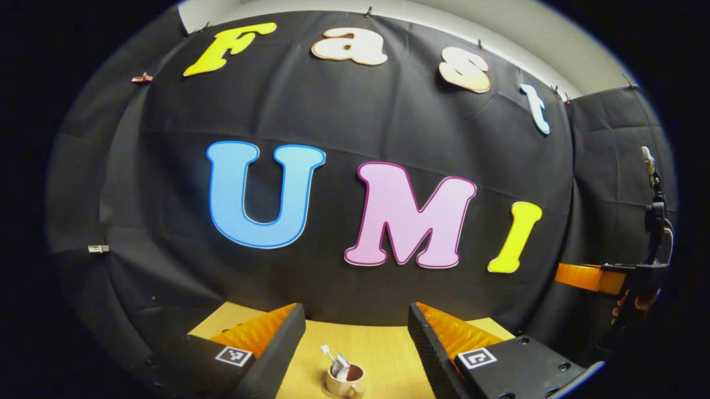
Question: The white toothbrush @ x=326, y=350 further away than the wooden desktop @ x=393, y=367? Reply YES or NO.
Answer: NO

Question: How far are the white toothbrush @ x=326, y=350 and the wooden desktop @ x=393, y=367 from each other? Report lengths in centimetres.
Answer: 24.5 centimetres

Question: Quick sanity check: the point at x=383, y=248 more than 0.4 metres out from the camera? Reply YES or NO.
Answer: YES

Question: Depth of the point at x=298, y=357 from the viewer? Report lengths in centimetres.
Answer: 41.1 centimetres

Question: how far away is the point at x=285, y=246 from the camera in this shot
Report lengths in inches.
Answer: 21.3 inches

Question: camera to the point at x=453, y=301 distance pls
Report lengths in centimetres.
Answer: 61.4 centimetres

